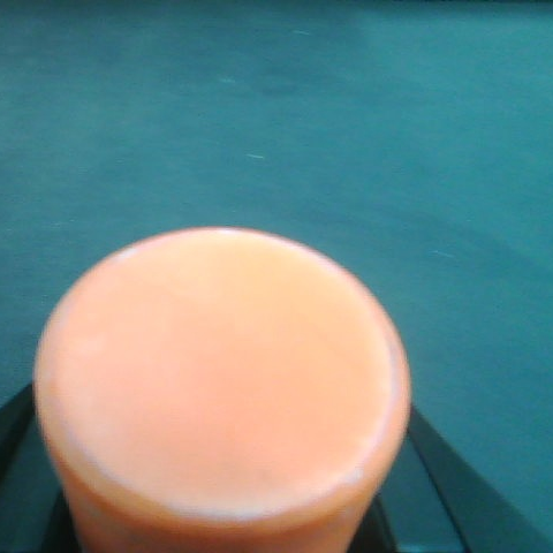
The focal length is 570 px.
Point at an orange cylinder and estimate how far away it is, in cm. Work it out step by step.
Pixel: (222, 391)
Endpoints: (35, 390), (409, 390)
Apparent size = 409 − 35 = 374 px
Physical size ≈ 4.9 cm
Distance from the camera = focal length × physical size / apparent size = 570 × 4.9 / 374 = 7.5 cm
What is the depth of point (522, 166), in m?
0.494
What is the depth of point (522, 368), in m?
0.365
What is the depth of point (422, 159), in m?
0.498
